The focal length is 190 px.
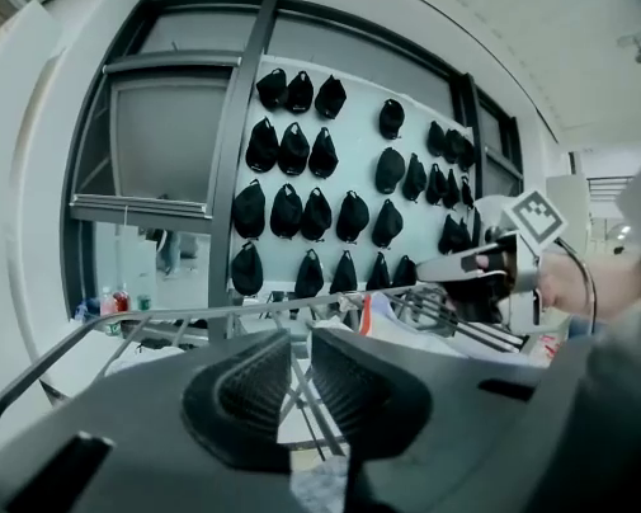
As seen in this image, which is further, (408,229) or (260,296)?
(408,229)

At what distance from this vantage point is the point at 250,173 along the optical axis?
814 mm

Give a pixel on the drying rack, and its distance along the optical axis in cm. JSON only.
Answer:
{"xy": [152, 315], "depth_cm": 36.6}

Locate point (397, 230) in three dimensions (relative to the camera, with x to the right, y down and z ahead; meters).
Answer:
(0.411, -0.131, 0.980)

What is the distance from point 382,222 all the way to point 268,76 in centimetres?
96.7

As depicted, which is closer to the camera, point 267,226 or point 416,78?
point 267,226

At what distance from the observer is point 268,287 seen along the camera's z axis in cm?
94.2

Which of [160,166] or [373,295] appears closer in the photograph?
[373,295]

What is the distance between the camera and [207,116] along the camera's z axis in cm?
74.3

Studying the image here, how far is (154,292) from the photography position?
90.3 centimetres

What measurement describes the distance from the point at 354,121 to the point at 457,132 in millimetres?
829

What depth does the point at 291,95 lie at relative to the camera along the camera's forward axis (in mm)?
746

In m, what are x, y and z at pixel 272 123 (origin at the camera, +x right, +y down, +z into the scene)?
(-0.229, -0.656, 0.789)

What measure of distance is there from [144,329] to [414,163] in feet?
6.02

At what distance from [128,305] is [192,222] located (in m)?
0.72

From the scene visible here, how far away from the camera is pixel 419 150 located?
1.06m

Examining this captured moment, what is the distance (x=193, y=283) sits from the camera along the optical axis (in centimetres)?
96.0

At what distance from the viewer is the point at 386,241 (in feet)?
3.43
